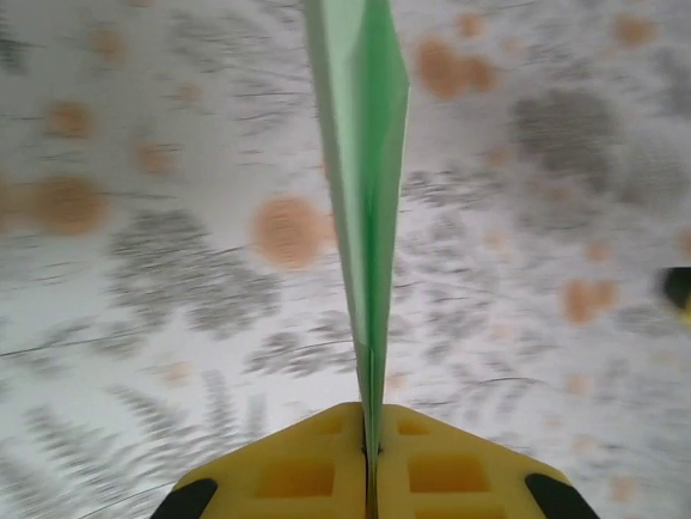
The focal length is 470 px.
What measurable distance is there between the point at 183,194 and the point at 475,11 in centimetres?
27.4

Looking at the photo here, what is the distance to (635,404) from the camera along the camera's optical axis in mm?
408

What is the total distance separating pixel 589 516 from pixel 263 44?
0.273m

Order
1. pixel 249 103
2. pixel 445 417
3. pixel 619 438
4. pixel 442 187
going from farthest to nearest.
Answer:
pixel 619 438
pixel 442 187
pixel 445 417
pixel 249 103

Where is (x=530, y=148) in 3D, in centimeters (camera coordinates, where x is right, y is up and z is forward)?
(15.1, 9.0, 37.4)

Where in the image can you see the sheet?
(364, 147)

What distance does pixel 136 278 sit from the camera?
0.222m

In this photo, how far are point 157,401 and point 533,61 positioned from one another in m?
0.382

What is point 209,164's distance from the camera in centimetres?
24.4

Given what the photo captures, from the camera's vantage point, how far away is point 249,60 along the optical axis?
26.1 cm

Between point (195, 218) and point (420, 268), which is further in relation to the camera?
point (420, 268)

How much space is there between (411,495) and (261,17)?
0.899 ft

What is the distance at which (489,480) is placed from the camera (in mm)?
63

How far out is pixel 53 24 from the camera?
0.215 m

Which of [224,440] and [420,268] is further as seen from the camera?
[420,268]

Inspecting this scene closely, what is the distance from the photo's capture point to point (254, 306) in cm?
24.7

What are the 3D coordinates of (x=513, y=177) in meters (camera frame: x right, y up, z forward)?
(0.132, 0.064, 0.360)

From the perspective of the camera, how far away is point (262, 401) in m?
0.244
